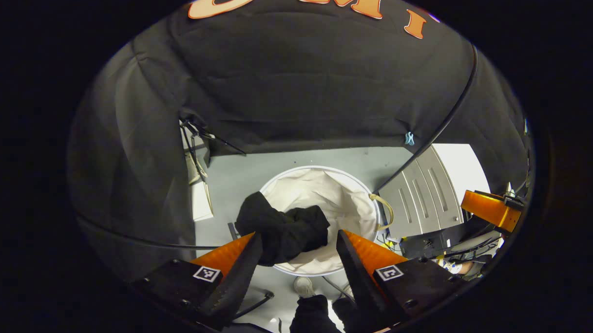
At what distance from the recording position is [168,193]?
624 mm

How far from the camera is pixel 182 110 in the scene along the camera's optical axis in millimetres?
642

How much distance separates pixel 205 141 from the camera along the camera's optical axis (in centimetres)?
93.8

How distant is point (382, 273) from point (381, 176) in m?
1.319

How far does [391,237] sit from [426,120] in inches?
42.01

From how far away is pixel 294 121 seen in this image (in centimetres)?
92.3

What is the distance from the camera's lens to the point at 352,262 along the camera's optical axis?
0.089 m

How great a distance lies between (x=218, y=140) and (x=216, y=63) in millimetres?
618

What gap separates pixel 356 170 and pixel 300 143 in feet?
1.672

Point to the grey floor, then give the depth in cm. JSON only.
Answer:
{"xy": [240, 173], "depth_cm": 106.1}

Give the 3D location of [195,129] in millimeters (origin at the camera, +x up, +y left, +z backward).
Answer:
(267, 638, -807)

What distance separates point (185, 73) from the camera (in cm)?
46.0

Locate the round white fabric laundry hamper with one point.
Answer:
[357, 194]

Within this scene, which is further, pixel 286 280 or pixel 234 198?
pixel 234 198

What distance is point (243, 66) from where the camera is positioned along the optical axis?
52.8cm

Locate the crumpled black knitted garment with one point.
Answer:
[284,229]

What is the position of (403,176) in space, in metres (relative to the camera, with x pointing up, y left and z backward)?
(-0.062, -0.597, -0.724)

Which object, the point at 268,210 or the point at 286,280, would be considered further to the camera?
the point at 286,280

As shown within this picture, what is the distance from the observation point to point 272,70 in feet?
1.879

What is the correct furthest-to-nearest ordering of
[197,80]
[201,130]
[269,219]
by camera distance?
[201,130], [197,80], [269,219]
